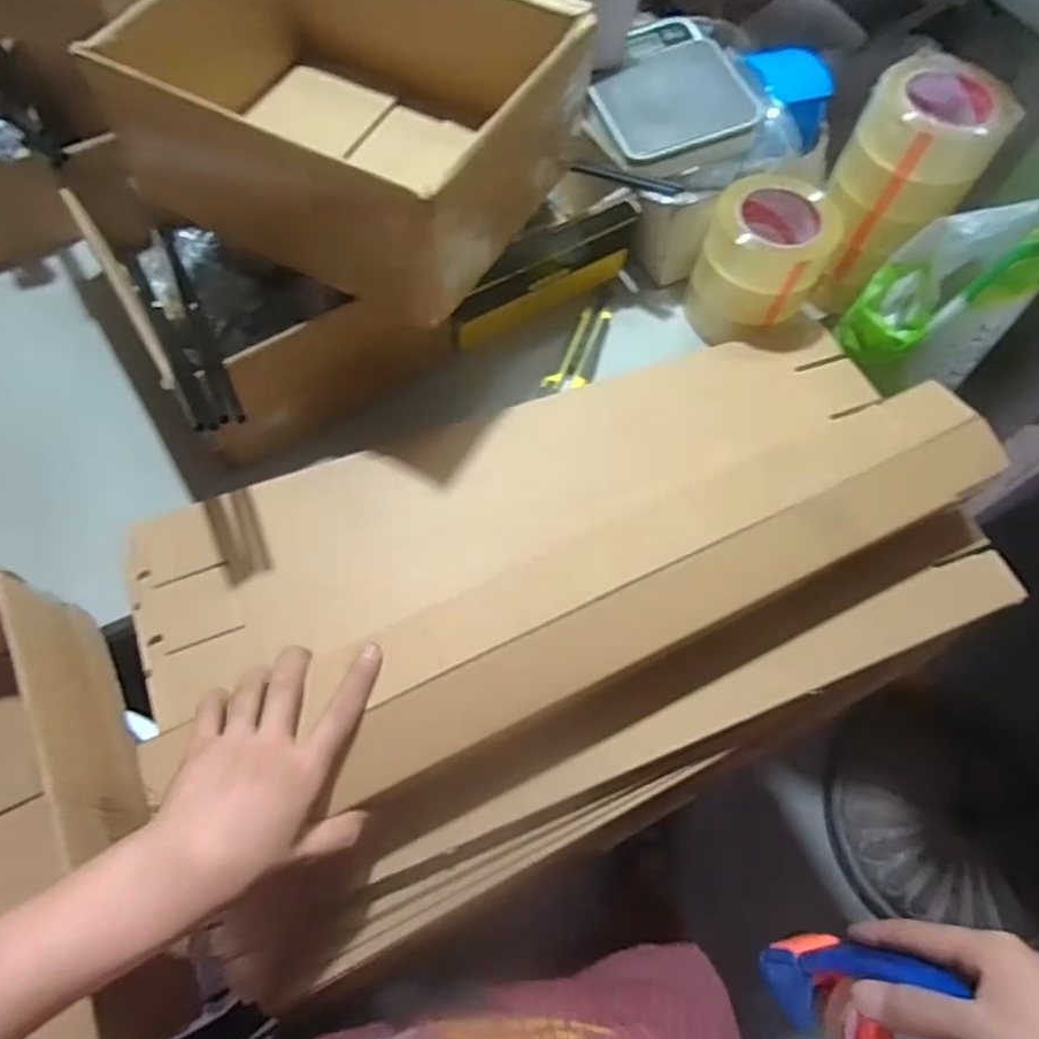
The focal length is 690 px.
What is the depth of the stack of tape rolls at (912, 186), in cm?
66.0
